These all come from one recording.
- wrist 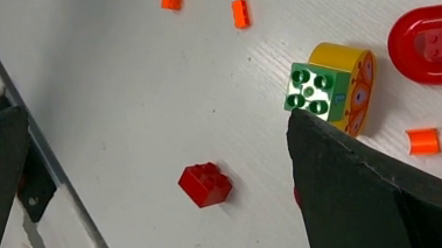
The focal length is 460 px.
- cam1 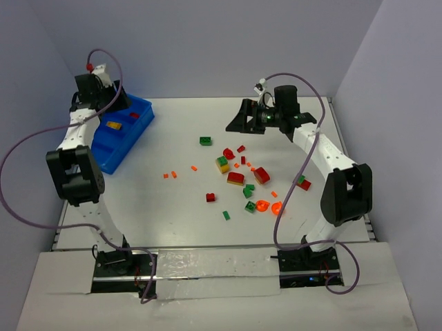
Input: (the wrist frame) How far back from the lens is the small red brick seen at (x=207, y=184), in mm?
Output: about 379 mm
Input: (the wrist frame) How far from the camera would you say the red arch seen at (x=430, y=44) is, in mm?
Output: about 272 mm
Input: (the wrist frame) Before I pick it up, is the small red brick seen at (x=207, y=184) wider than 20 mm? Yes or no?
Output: yes
